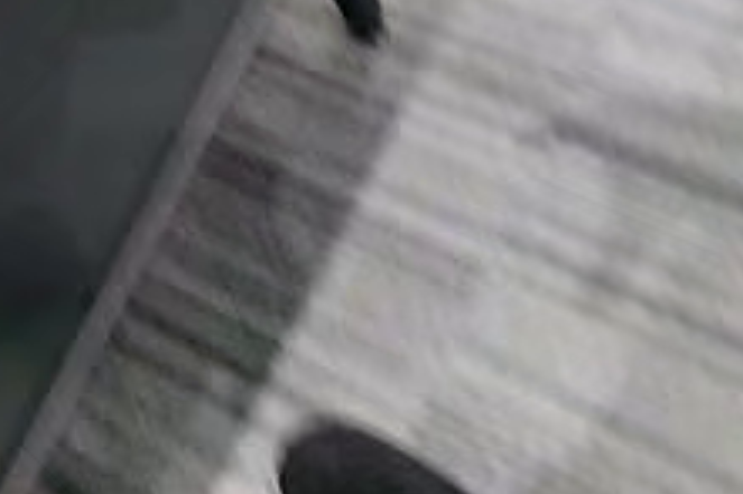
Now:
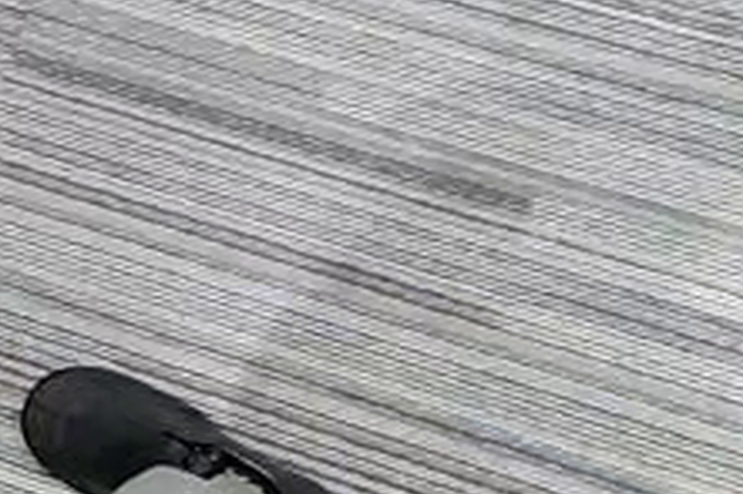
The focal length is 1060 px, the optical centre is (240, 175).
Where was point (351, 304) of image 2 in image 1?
out of view
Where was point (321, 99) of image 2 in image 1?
out of view
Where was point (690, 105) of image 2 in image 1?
out of view
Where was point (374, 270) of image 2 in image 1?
out of view
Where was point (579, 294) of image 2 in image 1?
out of view
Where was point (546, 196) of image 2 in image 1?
out of view
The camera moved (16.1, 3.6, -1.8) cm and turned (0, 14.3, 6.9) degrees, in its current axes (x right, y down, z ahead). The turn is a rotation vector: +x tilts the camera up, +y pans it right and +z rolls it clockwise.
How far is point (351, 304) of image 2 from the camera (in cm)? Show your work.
Same point in image 1: out of view, so can't triangulate
Depth ~ 58.2 cm
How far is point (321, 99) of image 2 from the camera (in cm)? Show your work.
Same point in image 1: out of view, so can't triangulate
Depth ~ 61.0 cm
